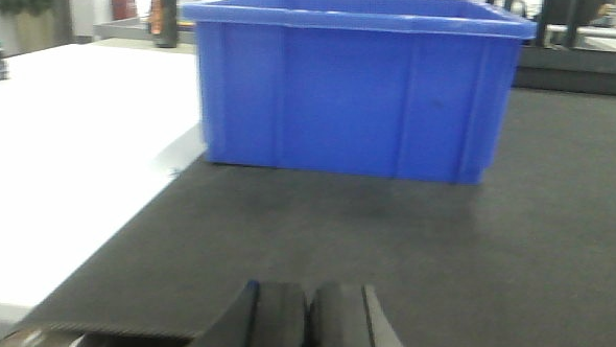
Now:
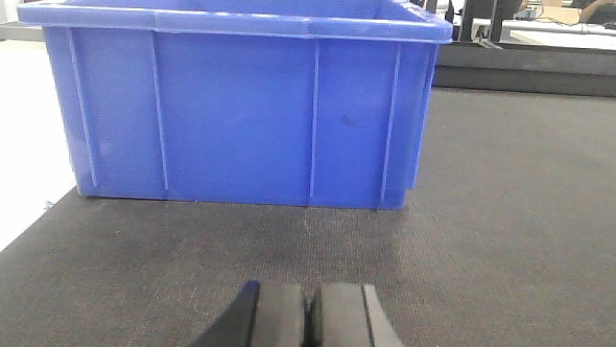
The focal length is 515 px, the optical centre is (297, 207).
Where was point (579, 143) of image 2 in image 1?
out of view
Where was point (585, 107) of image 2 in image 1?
out of view
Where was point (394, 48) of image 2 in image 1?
[481, 43]
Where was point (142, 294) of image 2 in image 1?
[271, 230]
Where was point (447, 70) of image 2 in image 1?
[522, 71]
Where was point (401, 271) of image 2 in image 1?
[478, 229]
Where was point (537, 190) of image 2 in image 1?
[603, 177]
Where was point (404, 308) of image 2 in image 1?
[481, 254]
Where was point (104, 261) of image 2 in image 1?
[238, 207]
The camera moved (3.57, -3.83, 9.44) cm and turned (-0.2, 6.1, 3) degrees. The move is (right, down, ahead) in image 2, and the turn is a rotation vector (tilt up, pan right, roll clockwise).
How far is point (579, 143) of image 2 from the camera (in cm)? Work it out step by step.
In image 1: out of view, so can't triangulate
Estimated depth ≈ 73.0 cm
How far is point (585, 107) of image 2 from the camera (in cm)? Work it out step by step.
In image 1: out of view, so can't triangulate
Estimated depth ≈ 93.3 cm
